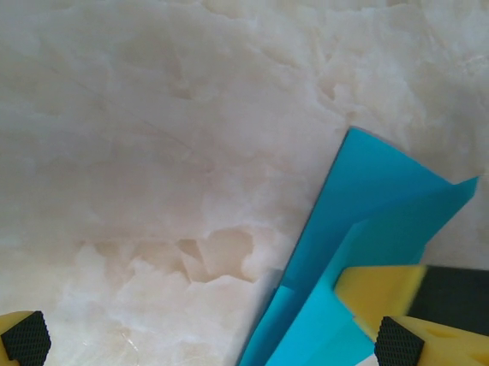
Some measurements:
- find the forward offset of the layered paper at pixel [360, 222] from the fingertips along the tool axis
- 10.0 cm
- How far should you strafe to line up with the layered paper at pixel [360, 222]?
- right: 8.5 cm
